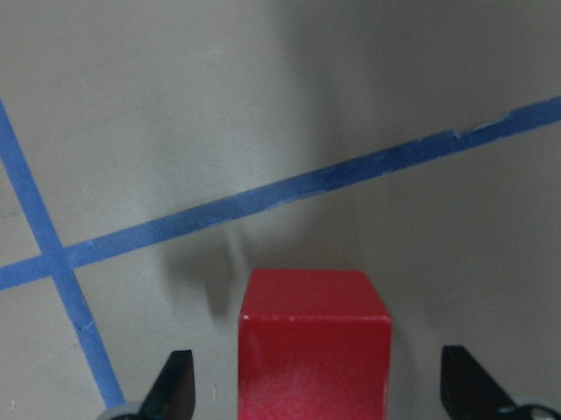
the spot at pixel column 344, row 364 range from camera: 12.9 cm
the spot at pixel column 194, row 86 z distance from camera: 16.3 cm
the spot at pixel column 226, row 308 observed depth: 17.9 cm
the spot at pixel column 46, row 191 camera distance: 17.1 cm
